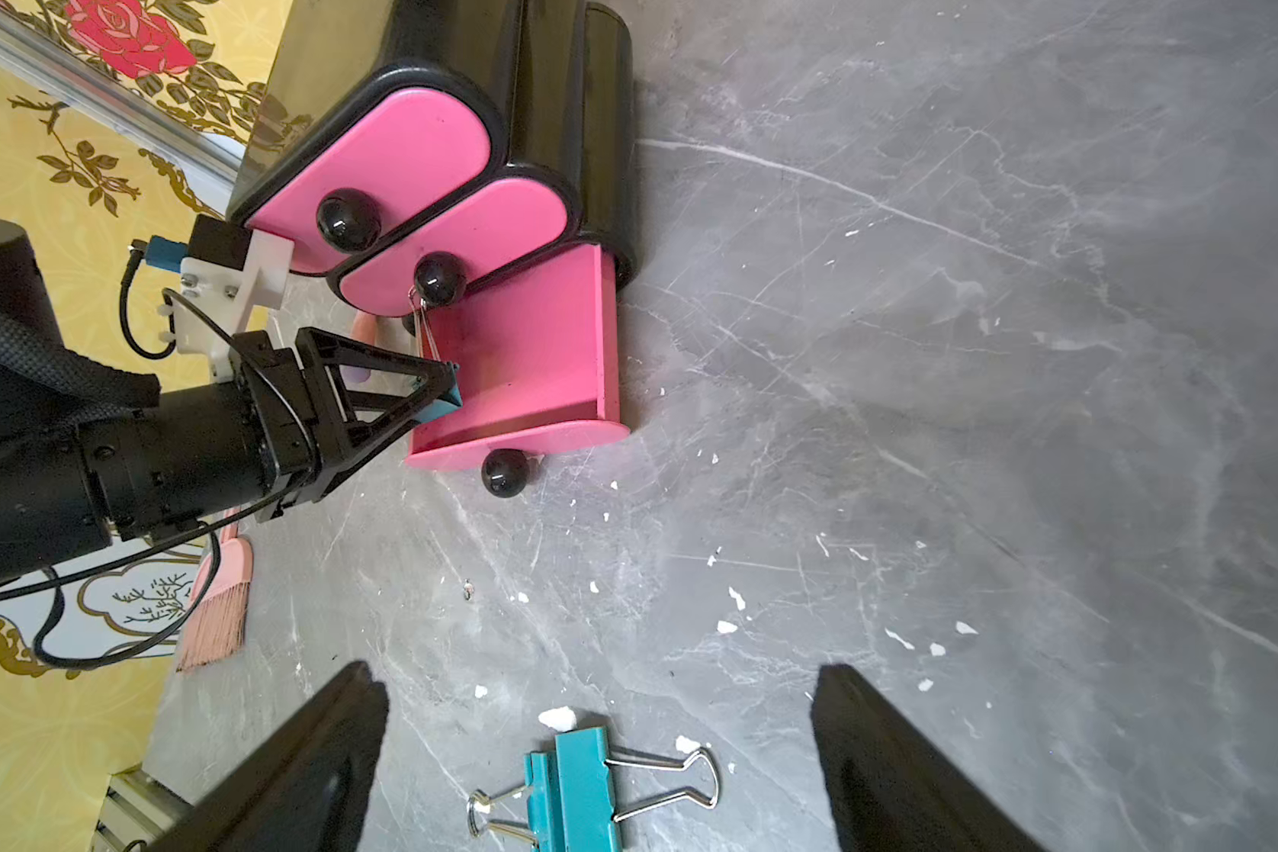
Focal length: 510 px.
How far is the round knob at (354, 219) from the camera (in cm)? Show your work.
Actual span ≈ 3.0 cm
Endpoints: (317, 226), (378, 216)
Apparent span = √((378 - 317)² + (226 - 216)²) = 62 px
Depth = focal length · actual span / apparent span = 510 · 3.0 / 62 = 24.7 cm
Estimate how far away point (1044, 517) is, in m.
0.197
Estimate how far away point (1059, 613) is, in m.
0.187
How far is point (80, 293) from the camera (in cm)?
62.0
